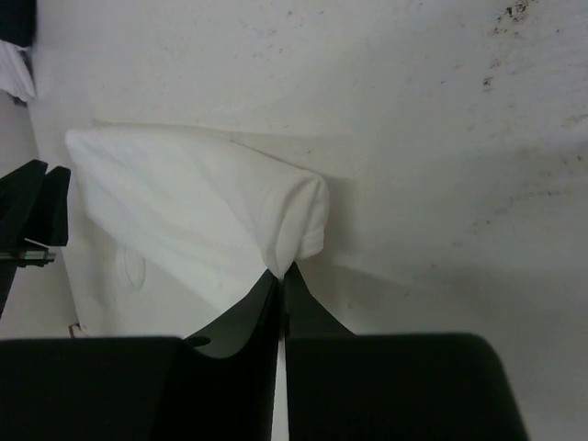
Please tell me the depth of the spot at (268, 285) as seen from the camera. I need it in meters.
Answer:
0.117m
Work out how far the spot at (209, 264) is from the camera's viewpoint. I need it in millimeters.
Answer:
222mm
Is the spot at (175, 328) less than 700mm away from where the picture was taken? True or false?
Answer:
true
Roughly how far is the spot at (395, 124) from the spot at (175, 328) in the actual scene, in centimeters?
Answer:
26.5cm
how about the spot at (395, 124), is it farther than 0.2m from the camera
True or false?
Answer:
false
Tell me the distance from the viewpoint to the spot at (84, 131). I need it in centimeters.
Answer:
29.4cm
